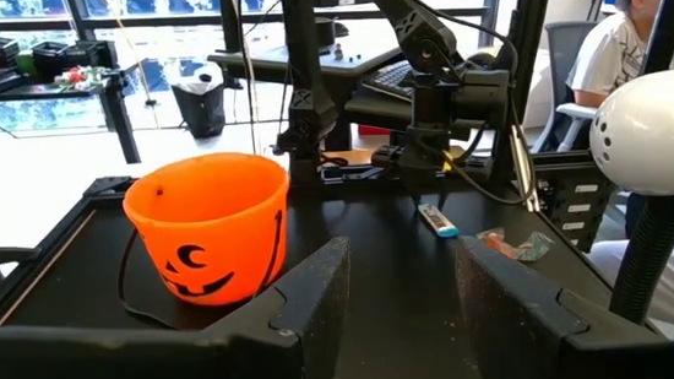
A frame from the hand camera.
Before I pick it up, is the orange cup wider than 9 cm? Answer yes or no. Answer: Yes
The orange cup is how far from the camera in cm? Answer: 53.2
